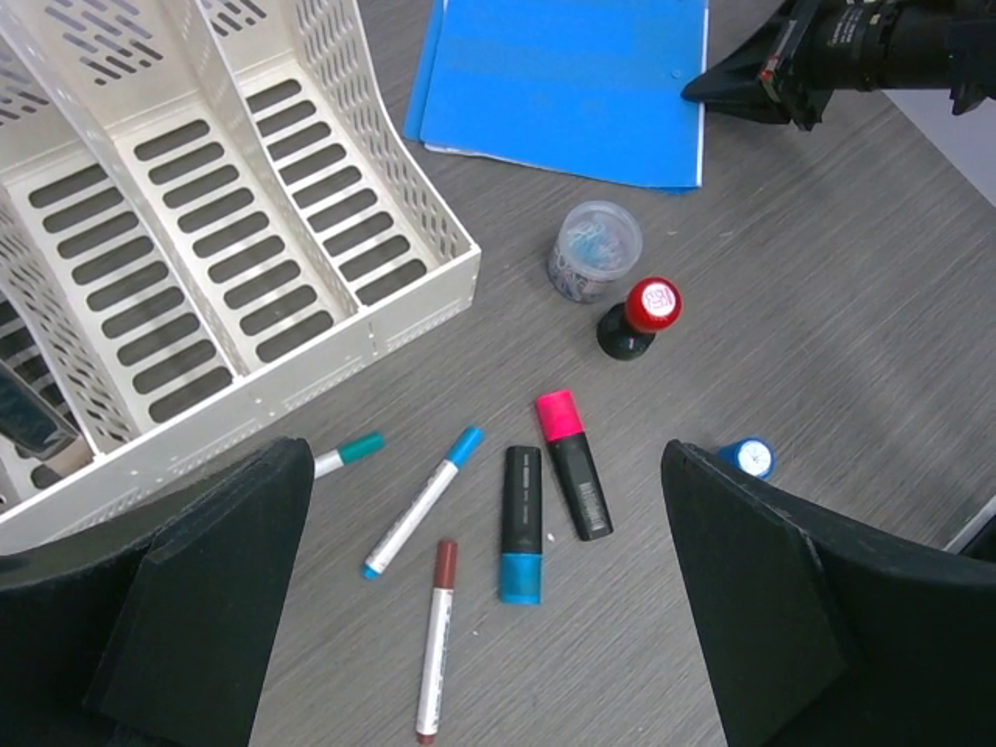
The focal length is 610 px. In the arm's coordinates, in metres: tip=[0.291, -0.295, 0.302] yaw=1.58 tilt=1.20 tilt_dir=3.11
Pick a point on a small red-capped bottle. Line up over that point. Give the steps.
Small red-capped bottle: pixel (631, 326)
Where the gripper would land: (443, 534)
Error right in the image ≈ 0.122 m
Error up in the image ≈ 0.136 m
Image right, in the arm's axes = (cos(yaw), sin(yaw)) = (cos(1.58), sin(1.58)) = (-0.009, 1.000)
Image up, in the arm's axes = (-sin(yaw), cos(yaw)) = (-1.000, -0.009)
Move = error right × image right + error up × image up = 0.122 × (-0.009, 1.000) + 0.136 × (-1.000, -0.009) = (-0.137, 0.121) m
Goal = tip + move = (0.291, -0.295) + (-0.137, 0.121) = (0.154, -0.174) m
Distance to move = √((-0.137)² + 0.121²) = 0.183 m
Lined up before moving (within 0.02 m)? 0.183 ≥ 0.02, so no
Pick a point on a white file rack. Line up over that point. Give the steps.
White file rack: pixel (226, 234)
Where the gripper would land: (443, 534)
Error right in the image ≈ -0.168 m
Error up in the image ≈ 0.214 m
Image right, in the arm's axes = (cos(yaw), sin(yaw)) = (cos(1.58), sin(1.58)) = (-0.009, 1.000)
Image up, in the arm's axes = (-sin(yaw), cos(yaw)) = (-1.000, -0.009)
Move = error right × image right + error up × image up = -0.168 × (-0.009, 1.000) + 0.214 × (-1.000, -0.009) = (-0.212, -0.170) m
Goal = tip + move = (0.291, -0.295) + (-0.212, -0.170) = (0.079, -0.465) m
Distance to move = √((-0.212)² + (-0.170)²) = 0.272 m
Lined up before moving (within 0.02 m)? 0.272 ≥ 0.02, so no
